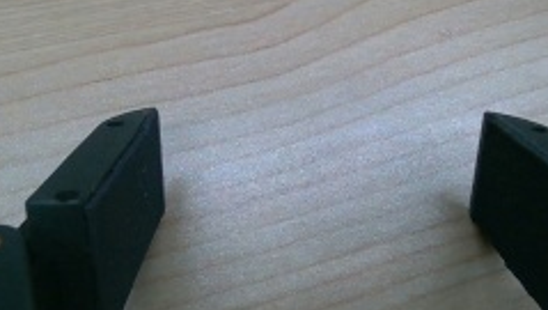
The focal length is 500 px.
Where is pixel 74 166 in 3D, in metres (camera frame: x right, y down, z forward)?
(-0.029, 0.002, 0.073)

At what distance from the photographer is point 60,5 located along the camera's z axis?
13.3 centimetres

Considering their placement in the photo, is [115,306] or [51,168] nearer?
[115,306]

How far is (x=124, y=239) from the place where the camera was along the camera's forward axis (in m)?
0.076

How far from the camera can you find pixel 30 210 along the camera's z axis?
6.5 centimetres

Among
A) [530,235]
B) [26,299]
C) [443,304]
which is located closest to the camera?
[26,299]

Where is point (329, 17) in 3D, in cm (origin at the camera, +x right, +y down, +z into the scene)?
(1.5, -3.8, 13.4)

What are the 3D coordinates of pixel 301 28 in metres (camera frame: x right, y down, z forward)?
(0.007, -0.034, 0.132)

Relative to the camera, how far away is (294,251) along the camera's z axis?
108 millimetres

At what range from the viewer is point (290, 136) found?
119 millimetres

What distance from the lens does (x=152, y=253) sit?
107 millimetres

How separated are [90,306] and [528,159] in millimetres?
68

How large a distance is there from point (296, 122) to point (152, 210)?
45 mm

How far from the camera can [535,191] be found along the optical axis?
0.076 metres

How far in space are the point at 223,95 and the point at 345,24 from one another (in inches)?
1.54

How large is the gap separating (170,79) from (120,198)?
0.057m

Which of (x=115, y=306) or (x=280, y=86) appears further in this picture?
(x=280, y=86)

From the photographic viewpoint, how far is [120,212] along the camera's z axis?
74 mm

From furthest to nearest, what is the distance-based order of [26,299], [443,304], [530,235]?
1. [443,304]
2. [530,235]
3. [26,299]

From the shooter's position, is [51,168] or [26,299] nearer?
[26,299]

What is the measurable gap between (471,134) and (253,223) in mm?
57

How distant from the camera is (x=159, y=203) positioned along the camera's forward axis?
10.3 cm
